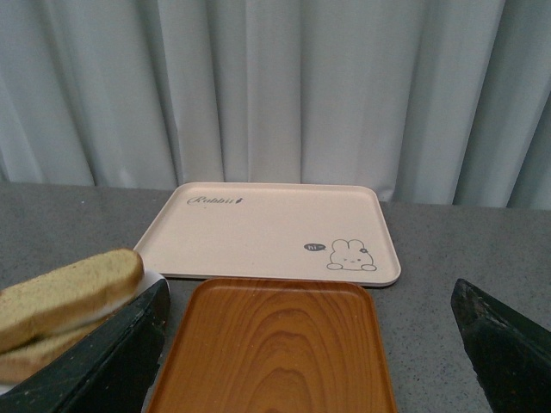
> Forward gap along the gripper's axis between gripper tips and the orange wood-grain tray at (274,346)?
For the fingertips to be even with the orange wood-grain tray, the arm must advance 0.169 metres.
> Where does the toast at (70,297) sit, left or right, with respect to the gripper?
The lateral correction needed for the toast at (70,297) is to the left.
> Along the approach direction, how far must the gripper still advance to reach the toast at (70,297)?
The toast at (70,297) lies ahead of the gripper tips, along the gripper axis, by 0.150 metres.
> On which side, left or right, of the fingers is the orange wood-grain tray?
Relative to my fingers, the orange wood-grain tray is on my left.
